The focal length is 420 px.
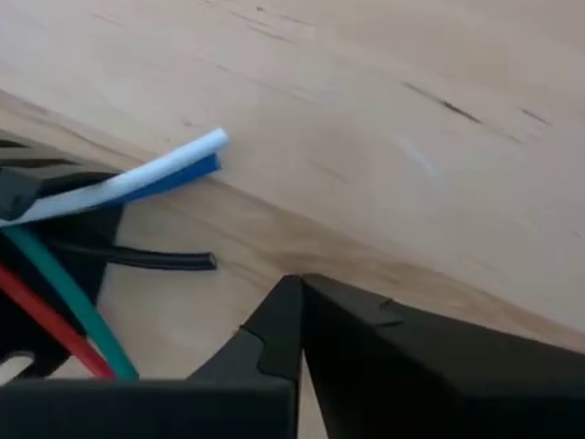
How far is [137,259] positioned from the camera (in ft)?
0.357

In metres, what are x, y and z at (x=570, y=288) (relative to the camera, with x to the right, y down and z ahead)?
(0.070, 0.017, 0.111)

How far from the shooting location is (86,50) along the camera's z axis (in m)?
0.103

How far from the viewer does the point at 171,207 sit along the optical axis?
0.108 metres

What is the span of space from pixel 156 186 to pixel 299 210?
0.036m

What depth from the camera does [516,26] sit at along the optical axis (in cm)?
10.2

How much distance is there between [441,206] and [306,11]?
5.8 centimetres

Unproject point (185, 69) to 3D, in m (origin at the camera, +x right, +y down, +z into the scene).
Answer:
(-0.027, -0.038, 0.103)

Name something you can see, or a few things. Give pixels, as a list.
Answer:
- cables (26, 295)

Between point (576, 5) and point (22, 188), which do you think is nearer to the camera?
point (22, 188)

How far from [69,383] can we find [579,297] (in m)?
0.119

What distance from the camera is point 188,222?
10.9 cm

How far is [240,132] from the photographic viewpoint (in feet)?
0.347

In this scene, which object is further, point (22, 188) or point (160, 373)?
point (160, 373)

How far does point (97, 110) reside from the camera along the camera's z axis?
10.5 cm

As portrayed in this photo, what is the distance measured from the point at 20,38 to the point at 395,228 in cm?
10.8

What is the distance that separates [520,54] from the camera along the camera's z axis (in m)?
0.103

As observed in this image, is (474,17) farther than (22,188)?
Yes
